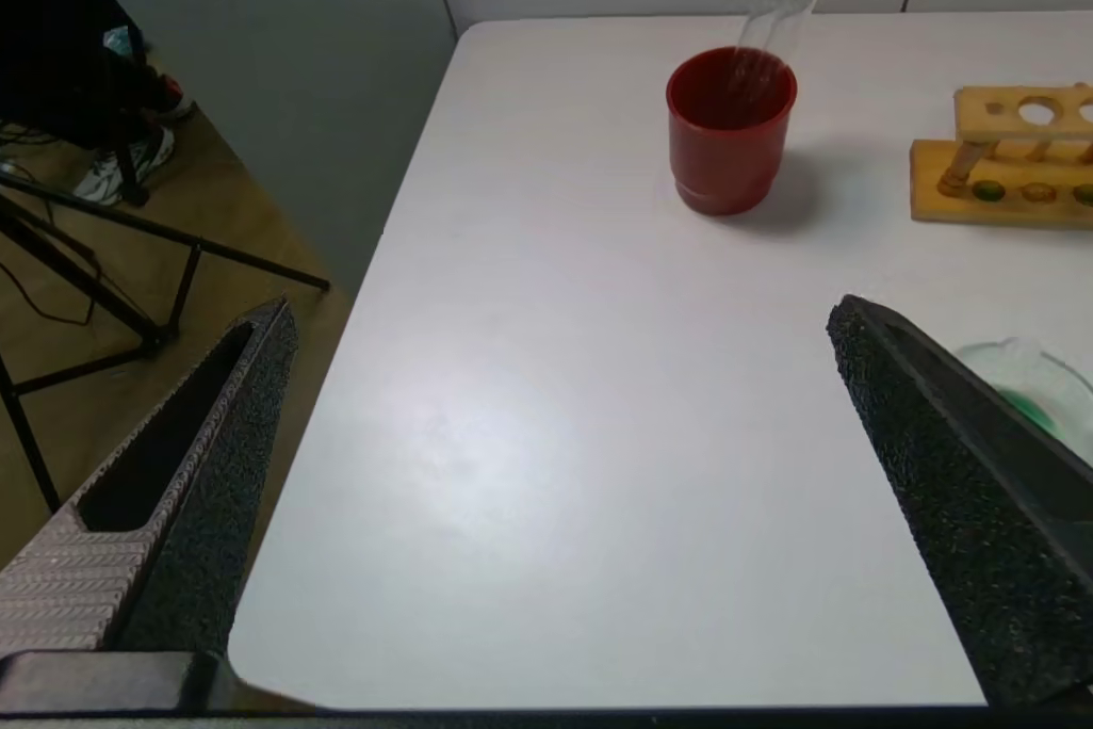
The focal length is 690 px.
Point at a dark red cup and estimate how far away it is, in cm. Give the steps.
Position in the image: (735, 178)
Opposite edges: (702, 214), (741, 48)
Size in the image = sqrt((741 - 702)**2 + (214 - 48)**2) = 171 px
Real size ~ 11.4 cm
Depth = focal length * real size / size in the image = 690 * 11.4 / 171 = 46.0 cm
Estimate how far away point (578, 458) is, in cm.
44.1
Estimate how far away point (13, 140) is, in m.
2.109
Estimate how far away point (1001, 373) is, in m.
0.407
